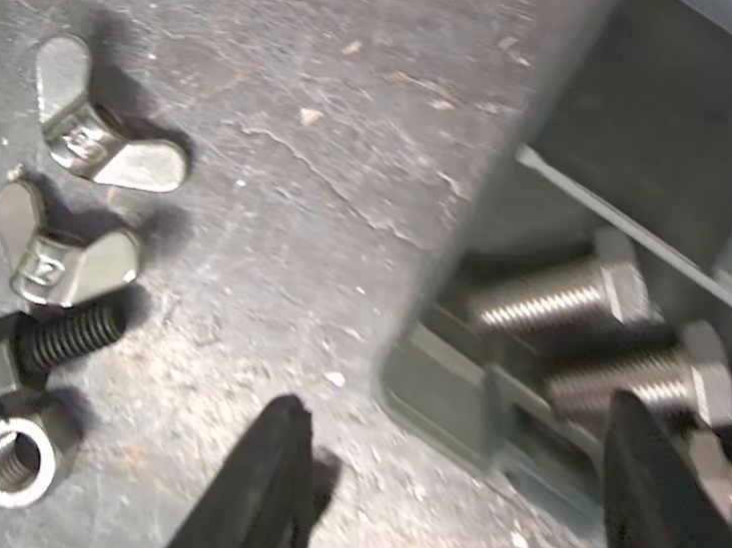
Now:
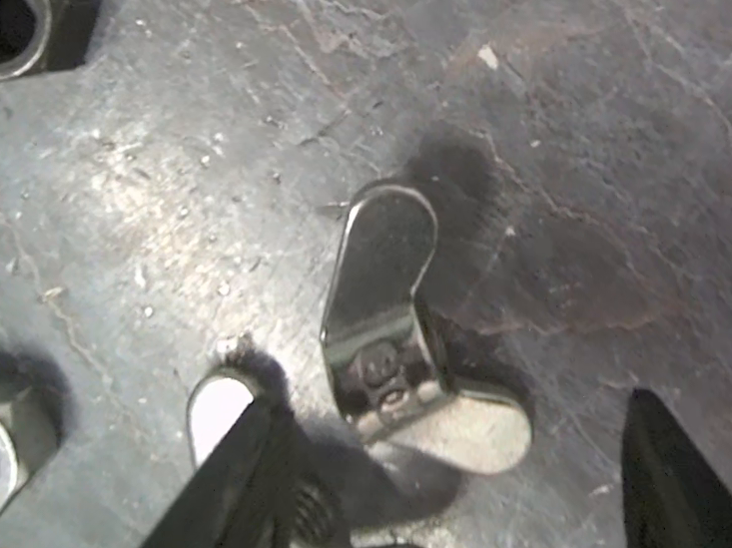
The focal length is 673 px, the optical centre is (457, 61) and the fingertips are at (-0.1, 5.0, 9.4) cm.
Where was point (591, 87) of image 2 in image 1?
out of view
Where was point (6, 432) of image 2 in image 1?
out of view
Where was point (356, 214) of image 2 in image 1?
[40, 57]
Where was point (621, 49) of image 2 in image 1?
out of view
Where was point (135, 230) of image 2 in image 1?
out of view
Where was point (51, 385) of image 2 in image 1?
out of view
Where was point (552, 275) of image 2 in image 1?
[181, 73]
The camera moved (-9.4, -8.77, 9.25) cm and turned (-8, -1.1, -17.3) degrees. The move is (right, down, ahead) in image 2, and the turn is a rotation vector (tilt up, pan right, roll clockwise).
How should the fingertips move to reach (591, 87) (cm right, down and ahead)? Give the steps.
Same point in image 1: out of view, so can't triangulate
Estimated depth ≈ 11.8 cm
Right of the camera = (x - centre x) × depth / focal length = (591 - 457) × 11.8 / 673 = 2.3 cm
Down from the camera = (y - centre y) × depth / focal length = (87 - 61) × 11.8 / 673 = 0.5 cm
Offset = (right, down, depth) - fingertips = (2.3, 0.5, 11.8) - (-0.1, 5.0, 9.4) = (2.4, -4.5, 2.4) cm
Between the fingers? no
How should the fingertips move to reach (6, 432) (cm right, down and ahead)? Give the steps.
Same point in image 1: out of view, so can't triangulate
Estimated depth ≈ 11.5 cm
Right of the camera ≈ -7.7 cm
Down from the camera ≈ 6.0 cm
Offset = (right, down, depth) - fingertips = (-7.7, 6.0, 11.5) - (-0.1, 5.0, 9.4) = (-7.6, 1.0, 2.1) cm
Between the fingers? no
